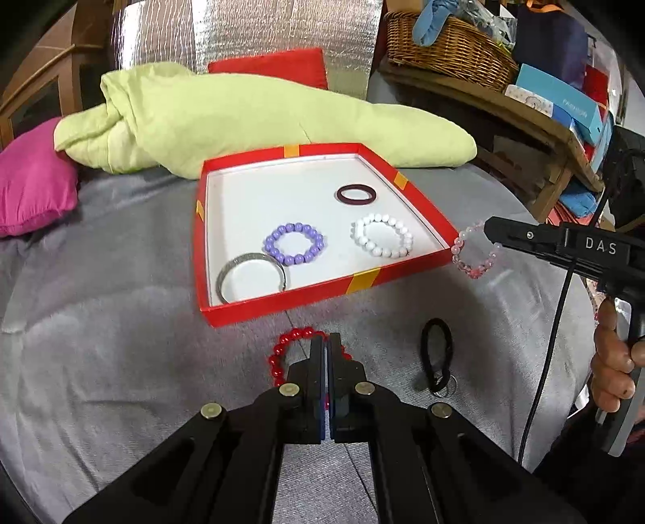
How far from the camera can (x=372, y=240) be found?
262mm

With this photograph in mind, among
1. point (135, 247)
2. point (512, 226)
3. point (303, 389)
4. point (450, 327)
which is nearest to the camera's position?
point (303, 389)

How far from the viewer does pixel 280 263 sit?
0.232 metres

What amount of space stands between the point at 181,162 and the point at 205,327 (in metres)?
0.271

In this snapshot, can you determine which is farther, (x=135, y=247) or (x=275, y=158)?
(x=275, y=158)

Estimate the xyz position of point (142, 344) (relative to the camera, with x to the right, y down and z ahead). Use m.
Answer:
(-0.151, 0.057, 0.163)

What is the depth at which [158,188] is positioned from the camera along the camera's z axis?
33.2cm

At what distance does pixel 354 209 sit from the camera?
11.56 inches

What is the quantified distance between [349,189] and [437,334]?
21.9 cm

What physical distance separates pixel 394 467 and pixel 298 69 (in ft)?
3.193

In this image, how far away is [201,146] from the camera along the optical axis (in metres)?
0.300

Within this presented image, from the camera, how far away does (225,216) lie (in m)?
0.275

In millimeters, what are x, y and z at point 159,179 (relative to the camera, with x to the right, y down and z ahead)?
(-276, -165, 331)

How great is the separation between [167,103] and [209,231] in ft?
0.747

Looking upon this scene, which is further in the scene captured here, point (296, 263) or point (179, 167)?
point (179, 167)

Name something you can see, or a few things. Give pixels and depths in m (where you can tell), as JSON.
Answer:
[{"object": "red bead bracelet", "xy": [282, 351]}, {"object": "pink cushion", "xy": [32, 190]}, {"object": "grey cloth", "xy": [101, 343]}, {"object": "pale green cushion", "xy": [262, 117], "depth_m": 0.312}, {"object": "red tray", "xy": [282, 302], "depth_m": 0.195}]

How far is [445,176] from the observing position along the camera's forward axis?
44.9 centimetres

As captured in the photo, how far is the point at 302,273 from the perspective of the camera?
22.9cm
